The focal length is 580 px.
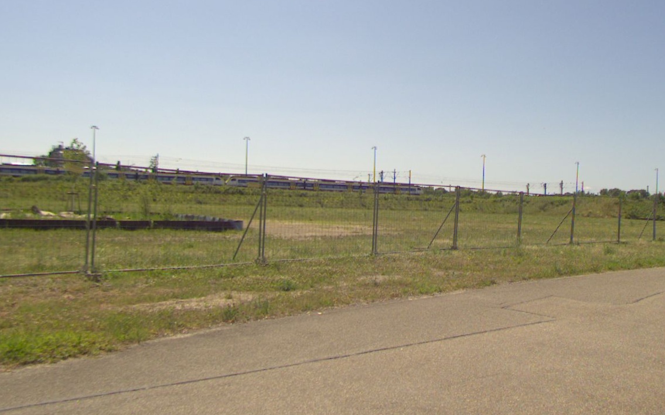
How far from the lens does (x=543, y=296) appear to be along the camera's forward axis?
8.97m

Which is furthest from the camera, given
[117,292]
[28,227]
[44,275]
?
[28,227]

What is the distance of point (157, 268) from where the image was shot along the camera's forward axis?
1187 cm

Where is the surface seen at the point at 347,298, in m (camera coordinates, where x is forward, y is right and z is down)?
(8.24, 0.22, 1.25)

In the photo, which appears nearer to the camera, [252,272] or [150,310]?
[150,310]

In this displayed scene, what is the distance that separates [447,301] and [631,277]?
547cm

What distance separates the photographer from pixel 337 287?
29.8ft

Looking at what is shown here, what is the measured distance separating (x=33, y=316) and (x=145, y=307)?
1.19m

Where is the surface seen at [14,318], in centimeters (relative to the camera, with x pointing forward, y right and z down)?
(670, -345, 116)

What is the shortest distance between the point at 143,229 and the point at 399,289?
20550 mm

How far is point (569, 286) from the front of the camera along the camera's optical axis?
33.0 ft

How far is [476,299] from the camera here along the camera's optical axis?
8.37m

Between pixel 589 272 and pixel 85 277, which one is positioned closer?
pixel 85 277

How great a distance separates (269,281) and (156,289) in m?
1.78

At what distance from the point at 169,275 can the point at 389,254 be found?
630 cm

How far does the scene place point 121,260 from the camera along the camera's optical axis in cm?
1237

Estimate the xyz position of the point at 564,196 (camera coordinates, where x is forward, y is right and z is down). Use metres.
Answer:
(20.46, 8.45, -0.38)

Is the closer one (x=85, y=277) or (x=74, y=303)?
(x=74, y=303)

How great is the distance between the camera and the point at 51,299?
8311 millimetres

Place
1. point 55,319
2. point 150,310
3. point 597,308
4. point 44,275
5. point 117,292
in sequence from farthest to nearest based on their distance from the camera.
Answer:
point 44,275
point 117,292
point 597,308
point 150,310
point 55,319

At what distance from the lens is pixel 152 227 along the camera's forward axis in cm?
2751

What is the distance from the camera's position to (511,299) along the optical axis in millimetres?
8587

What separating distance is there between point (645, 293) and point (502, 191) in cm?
921
